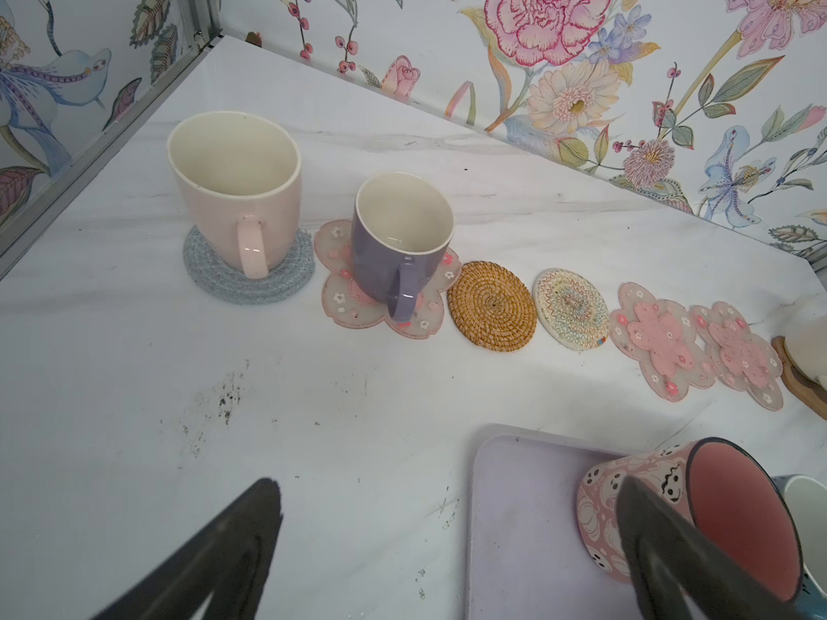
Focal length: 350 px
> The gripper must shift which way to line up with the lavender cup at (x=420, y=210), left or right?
Left.
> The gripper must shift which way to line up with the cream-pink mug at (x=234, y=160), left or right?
Left.
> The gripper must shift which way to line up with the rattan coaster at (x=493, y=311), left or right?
Right.
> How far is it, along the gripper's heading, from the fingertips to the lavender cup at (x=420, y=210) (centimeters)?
27.3 centimeters.
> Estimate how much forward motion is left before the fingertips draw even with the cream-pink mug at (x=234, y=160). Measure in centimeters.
23.4 centimeters.
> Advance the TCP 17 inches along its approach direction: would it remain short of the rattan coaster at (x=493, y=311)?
No.
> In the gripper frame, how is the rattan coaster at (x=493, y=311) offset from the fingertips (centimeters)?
Right 5.3 centimeters, down 9.2 centimeters, forward 27.6 centimeters.
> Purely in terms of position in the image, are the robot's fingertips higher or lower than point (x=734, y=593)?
Higher.
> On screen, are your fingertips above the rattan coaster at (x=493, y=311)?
No.
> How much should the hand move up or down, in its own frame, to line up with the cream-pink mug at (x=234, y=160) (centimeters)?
Up 5.8 centimeters.
